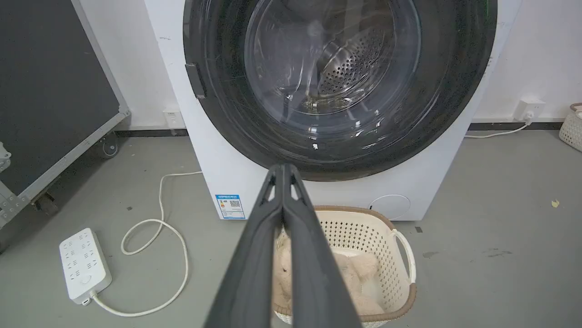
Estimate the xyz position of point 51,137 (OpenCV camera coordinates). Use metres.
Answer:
(-0.854, -0.078, 0.756)

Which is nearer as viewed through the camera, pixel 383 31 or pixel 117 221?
pixel 383 31

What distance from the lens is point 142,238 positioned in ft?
2.302

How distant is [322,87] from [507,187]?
32.12 inches

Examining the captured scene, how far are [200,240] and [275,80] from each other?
52.7cm

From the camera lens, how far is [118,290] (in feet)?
1.890

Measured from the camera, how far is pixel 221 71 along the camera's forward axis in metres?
0.402

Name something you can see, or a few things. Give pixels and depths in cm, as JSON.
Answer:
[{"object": "dark wheeled case", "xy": [46, 91], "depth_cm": 73.1}]

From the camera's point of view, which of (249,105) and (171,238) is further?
(171,238)

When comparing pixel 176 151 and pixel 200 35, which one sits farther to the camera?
pixel 176 151

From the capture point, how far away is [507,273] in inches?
21.46

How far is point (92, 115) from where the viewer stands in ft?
3.013

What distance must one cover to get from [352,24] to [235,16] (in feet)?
0.682

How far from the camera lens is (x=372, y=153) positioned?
45.4 centimetres

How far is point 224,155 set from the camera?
537mm

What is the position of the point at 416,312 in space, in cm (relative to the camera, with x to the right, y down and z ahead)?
(29.5, 35.5, 50.0)

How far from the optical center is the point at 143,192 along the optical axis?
870mm

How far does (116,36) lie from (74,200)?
0.705m
